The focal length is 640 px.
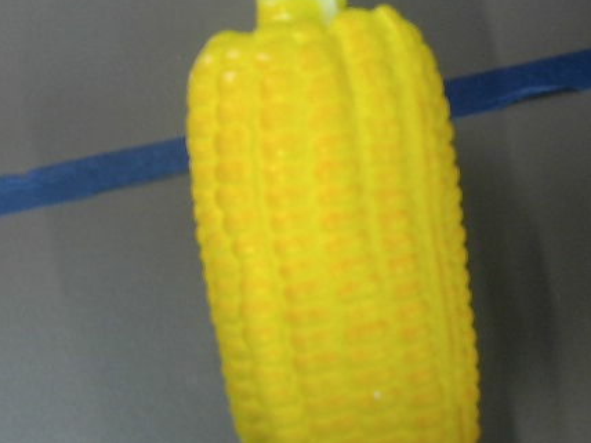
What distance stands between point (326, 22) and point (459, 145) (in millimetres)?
68

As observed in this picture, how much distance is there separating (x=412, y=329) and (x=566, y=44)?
3.97 inches

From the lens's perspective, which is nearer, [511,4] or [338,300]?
[338,300]

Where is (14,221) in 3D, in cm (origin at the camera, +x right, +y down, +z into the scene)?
(-7.1, 0.0, 16.3)

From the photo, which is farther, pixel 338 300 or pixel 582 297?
pixel 582 297

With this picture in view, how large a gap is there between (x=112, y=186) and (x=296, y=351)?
83mm

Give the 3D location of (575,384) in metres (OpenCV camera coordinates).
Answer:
(0.074, 0.043, 0.167)

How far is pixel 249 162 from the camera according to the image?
0.101 meters

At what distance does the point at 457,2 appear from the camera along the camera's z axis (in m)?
0.162

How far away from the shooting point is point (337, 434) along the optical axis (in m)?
0.100

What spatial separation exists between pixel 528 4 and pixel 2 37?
13.1 cm

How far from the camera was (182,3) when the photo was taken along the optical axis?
0.161 metres

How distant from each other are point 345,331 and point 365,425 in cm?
1.5

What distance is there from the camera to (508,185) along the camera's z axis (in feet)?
0.539

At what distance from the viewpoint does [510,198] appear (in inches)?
6.47

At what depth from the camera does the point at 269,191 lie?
0.330ft

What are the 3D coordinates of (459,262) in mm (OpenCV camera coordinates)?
(28, 7, 108)

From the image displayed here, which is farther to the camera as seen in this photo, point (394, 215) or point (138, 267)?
point (138, 267)

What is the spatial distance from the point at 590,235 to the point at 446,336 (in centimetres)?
8.2

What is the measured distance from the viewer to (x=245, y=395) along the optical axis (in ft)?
0.347

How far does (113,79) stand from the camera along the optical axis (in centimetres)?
16.1
